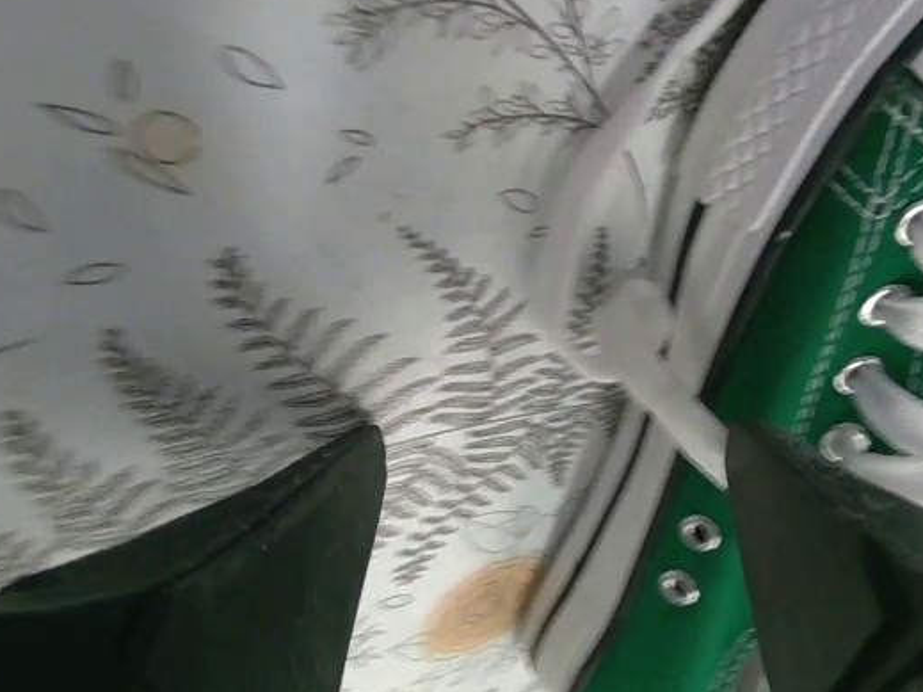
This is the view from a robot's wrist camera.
how much to nudge the hand left or right for the shoe @ (911, 107)
1: right by 6.0 centimeters
2: left by 6.0 centimeters
1: right by 6.0 centimeters
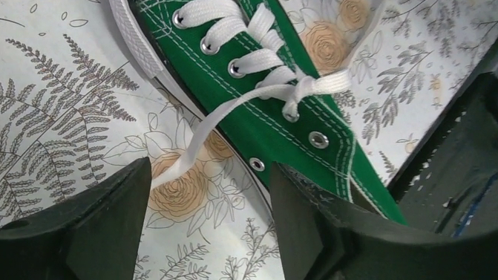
how much to nudge the hand left or right for the small green canvas sneaker
[centimetres]
right by 0.2 centimeters
